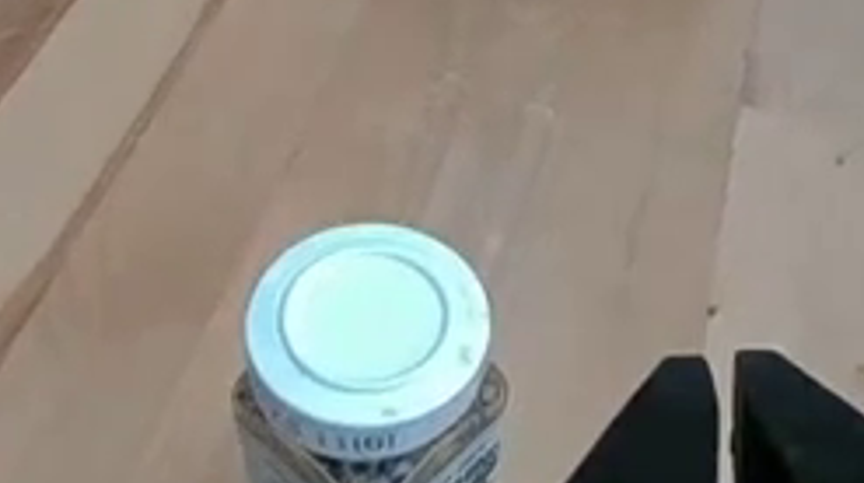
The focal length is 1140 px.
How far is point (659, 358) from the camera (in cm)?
33.7
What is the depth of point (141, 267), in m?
0.329
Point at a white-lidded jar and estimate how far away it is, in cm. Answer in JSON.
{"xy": [372, 393], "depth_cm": 19.8}
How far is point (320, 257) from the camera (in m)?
0.213
